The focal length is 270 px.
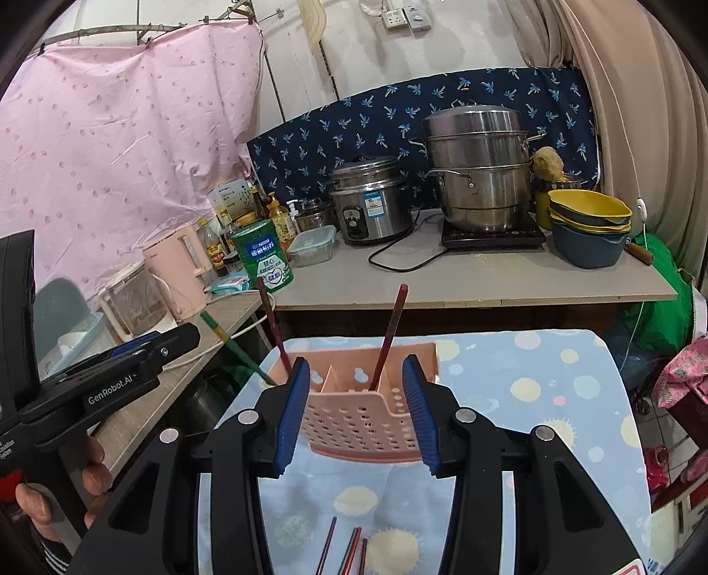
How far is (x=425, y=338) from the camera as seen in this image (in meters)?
0.49

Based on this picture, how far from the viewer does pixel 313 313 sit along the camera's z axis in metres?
0.66

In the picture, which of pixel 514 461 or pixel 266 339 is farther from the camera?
pixel 266 339

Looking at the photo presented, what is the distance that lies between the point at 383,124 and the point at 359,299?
0.70 m

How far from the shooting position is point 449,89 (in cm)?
70.5

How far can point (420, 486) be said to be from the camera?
0.850ft

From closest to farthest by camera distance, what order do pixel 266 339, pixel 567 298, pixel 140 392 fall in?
pixel 140 392 → pixel 567 298 → pixel 266 339

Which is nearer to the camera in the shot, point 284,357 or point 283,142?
point 284,357

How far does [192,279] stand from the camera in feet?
2.25

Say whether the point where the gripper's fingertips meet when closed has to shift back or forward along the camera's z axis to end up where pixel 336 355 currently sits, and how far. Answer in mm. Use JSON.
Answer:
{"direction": "forward", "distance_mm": 179}

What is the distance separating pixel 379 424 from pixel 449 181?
0.58m

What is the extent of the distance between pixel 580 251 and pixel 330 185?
2.400ft

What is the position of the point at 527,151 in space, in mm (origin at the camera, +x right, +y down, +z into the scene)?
(425, -363, 510)

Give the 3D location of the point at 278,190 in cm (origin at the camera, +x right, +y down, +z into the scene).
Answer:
(-36.4, -50.3, 118.7)

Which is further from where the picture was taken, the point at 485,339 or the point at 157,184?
the point at 157,184

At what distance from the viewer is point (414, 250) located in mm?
756

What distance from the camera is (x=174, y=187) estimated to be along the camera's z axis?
776mm

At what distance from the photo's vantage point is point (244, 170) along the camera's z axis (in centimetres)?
111.8

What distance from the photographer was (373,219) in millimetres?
791

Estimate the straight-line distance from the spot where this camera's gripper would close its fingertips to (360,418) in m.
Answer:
0.16

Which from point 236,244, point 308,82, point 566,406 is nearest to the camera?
point 566,406

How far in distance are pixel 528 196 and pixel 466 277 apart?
0.30 metres

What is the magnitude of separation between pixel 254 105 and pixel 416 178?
871mm

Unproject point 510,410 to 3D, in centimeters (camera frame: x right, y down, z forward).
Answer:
(21.0, 15.4, 30.6)

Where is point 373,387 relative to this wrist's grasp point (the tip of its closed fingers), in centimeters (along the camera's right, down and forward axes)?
(1.8, 6.4, 16.4)

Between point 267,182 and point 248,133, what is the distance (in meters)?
0.28

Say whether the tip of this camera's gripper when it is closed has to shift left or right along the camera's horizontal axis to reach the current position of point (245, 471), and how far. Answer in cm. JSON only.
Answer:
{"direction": "left", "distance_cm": 2.9}
